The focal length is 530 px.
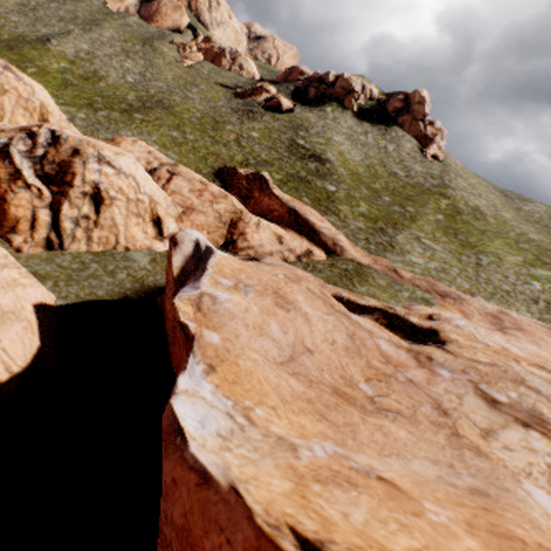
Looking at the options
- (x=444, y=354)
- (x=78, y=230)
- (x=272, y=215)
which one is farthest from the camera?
(x=272, y=215)

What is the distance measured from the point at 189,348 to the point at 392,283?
2552 centimetres

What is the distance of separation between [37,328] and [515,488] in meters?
19.1

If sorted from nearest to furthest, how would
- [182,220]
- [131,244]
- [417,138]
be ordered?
[131,244], [182,220], [417,138]

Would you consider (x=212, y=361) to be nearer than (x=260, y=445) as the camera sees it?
No

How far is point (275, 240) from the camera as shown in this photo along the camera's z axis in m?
39.4

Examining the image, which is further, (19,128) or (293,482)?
(19,128)

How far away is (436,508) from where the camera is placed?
40.6 feet

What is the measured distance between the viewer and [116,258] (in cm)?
3297

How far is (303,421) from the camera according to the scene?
50.4ft

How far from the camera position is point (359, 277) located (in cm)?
3845

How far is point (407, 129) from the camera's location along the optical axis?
78693mm

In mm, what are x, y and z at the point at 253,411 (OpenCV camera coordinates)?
(-621, 3412, 14482)

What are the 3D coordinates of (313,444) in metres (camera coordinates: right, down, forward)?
(0.86, 3.98, 13.83)

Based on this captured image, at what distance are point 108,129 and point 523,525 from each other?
48.8 metres

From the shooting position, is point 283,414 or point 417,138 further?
point 417,138

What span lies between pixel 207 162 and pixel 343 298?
27.3 m

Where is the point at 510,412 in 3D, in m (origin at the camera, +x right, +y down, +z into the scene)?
(8.00, 4.53, 20.11)

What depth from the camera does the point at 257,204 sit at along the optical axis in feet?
148

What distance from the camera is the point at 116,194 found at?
3371 cm

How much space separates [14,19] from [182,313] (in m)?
73.2

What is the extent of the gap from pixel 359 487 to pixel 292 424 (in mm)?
2842

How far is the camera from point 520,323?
130 ft
